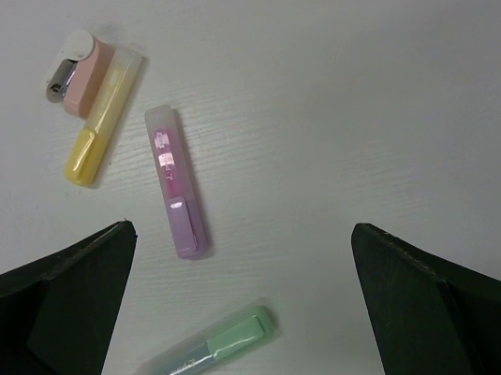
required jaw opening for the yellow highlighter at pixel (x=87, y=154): 0.02 meters.
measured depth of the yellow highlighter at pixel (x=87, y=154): 0.29 meters.
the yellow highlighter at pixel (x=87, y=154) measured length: 0.12 meters.
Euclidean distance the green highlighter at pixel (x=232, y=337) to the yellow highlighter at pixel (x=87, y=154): 0.18 meters.
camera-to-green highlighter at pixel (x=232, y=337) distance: 0.25 meters.
